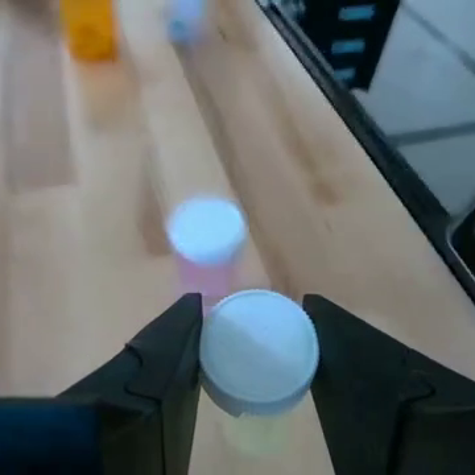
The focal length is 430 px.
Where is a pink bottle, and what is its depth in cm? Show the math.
Location: (207, 226)
Edge pixels: (178, 260), (245, 242)
Size in pixels = √((245 − 178)² + (260 − 242)²) = 69 px
True size ≈ 2.5 cm
Depth = focal length × true size / size in pixels = 430 × 2.5 / 69 = 15.6 cm
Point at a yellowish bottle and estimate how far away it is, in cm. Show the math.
Location: (90, 25)
Edge pixels: (63, 30), (116, 30)
Size in pixels = 116 − 63 = 53 px
True size ≈ 3.9 cm
Depth = focal length × true size / size in pixels = 430 × 3.9 / 53 = 31.6 cm
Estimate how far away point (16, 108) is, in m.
0.292
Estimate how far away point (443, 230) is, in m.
0.235
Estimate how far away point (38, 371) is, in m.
0.181
